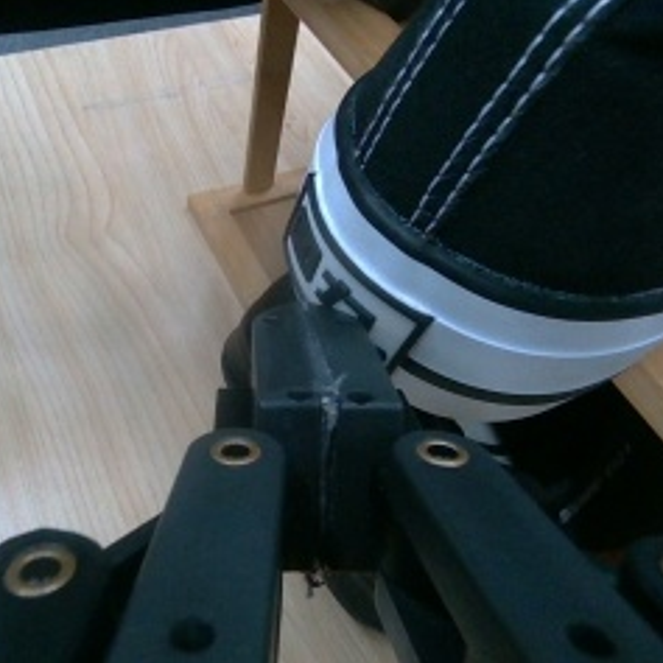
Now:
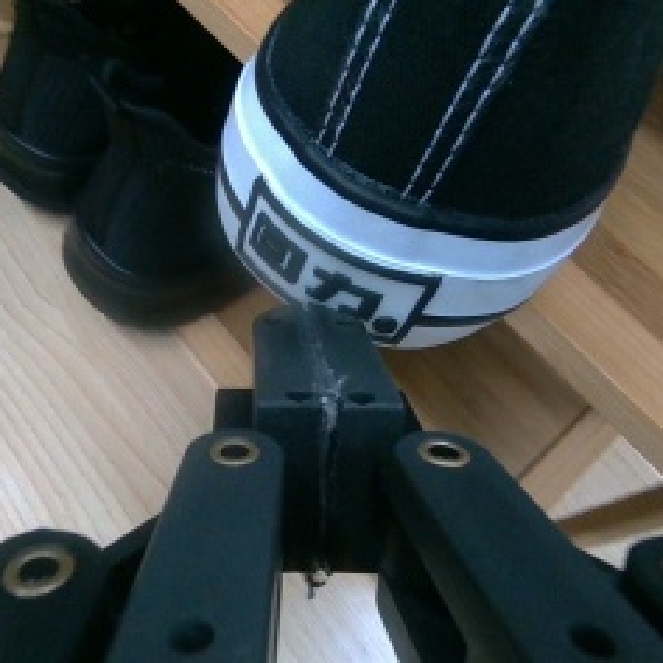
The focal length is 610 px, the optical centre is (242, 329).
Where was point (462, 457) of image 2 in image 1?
on the gripper
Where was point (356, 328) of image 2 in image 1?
on the gripper
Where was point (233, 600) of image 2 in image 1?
on the gripper
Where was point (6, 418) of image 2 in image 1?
out of view
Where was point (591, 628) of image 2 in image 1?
on the gripper
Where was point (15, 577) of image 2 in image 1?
on the gripper
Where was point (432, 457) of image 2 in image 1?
on the gripper
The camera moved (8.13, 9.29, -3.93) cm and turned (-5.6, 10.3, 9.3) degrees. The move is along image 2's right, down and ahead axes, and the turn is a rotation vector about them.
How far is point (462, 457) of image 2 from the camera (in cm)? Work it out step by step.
Same point in image 1: it moves with the camera, so can't triangulate
Depth ≈ 7.4 cm
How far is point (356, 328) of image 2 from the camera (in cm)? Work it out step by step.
Same point in image 1: it moves with the camera, so can't triangulate
Depth ≈ 11.4 cm
